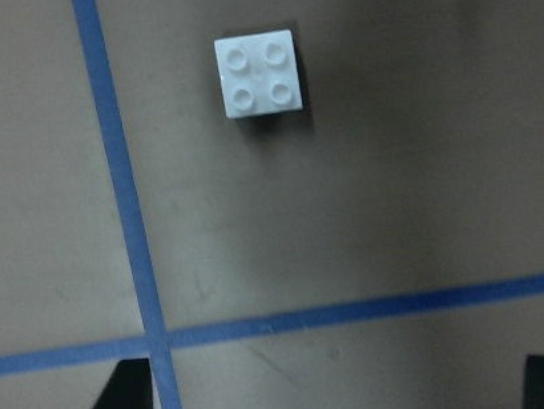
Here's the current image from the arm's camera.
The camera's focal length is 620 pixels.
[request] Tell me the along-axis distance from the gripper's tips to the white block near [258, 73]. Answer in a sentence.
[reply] The approach-axis offset between the TCP and the white block near [258, 73] is 11 centimeters.
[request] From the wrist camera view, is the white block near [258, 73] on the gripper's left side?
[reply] yes
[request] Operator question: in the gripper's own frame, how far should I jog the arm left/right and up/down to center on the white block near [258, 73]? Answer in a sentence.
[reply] To center the white block near [258, 73] on the tool axis, the gripper moves 3 centimeters left and 8 centimeters up.
